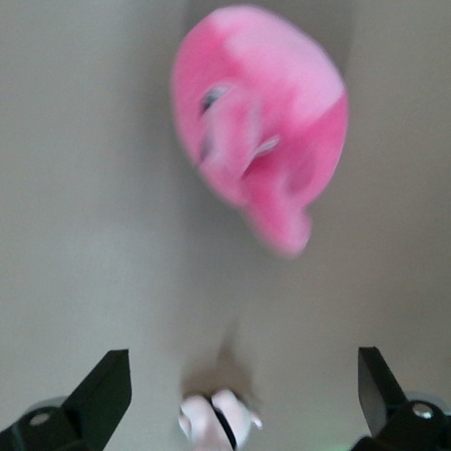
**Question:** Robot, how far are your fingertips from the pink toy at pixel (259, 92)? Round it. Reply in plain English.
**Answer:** The pink toy at pixel (259, 92) is located 0.18 meters from the end effector's fingertips.

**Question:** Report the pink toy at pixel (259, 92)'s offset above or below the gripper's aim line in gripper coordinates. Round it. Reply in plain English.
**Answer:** The TCP, moving up or down in the tool frame to center on the pink toy at pixel (259, 92), needs to go 0.13 meters up.

